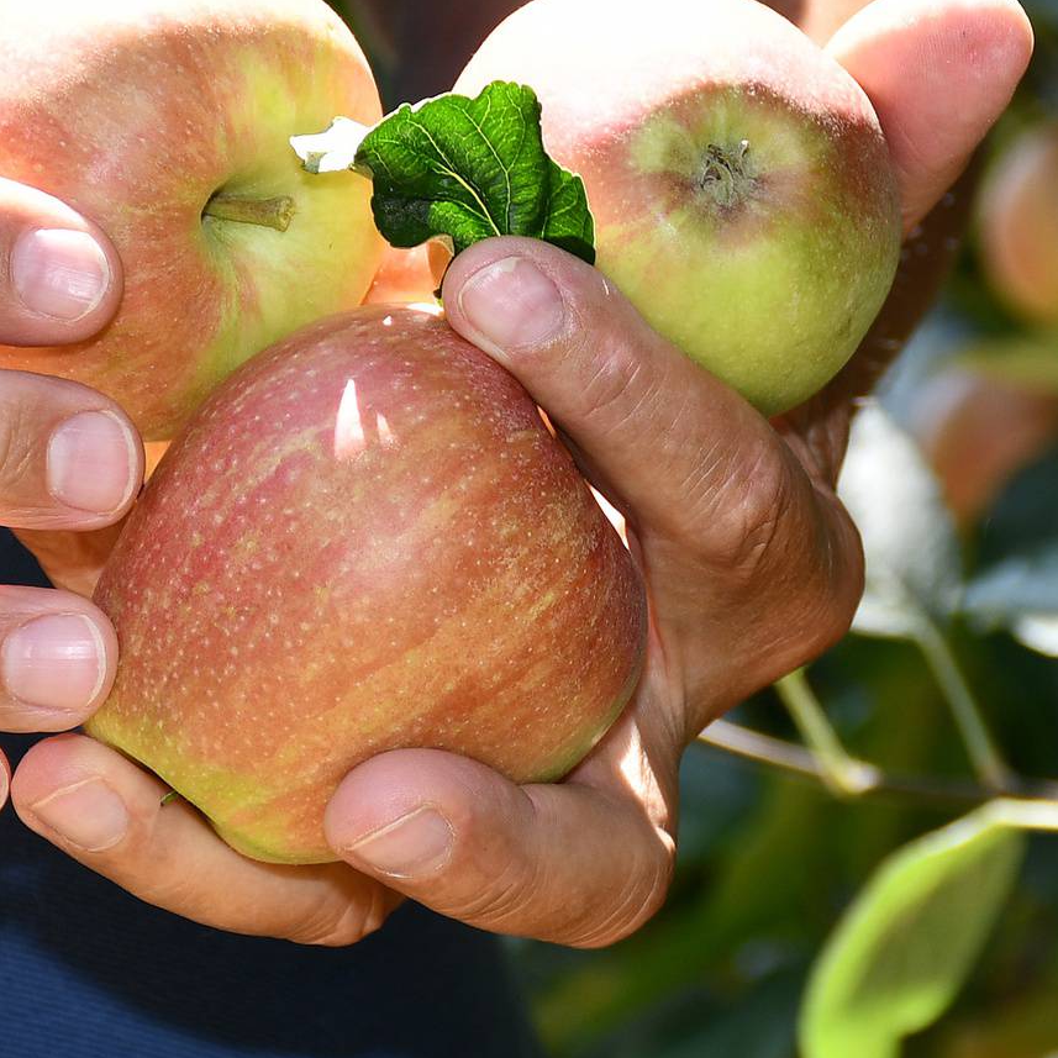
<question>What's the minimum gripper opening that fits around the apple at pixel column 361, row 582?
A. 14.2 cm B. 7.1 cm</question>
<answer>B. 7.1 cm</answer>
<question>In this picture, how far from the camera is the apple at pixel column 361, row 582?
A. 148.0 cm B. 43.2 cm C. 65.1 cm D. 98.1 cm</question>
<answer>B. 43.2 cm</answer>
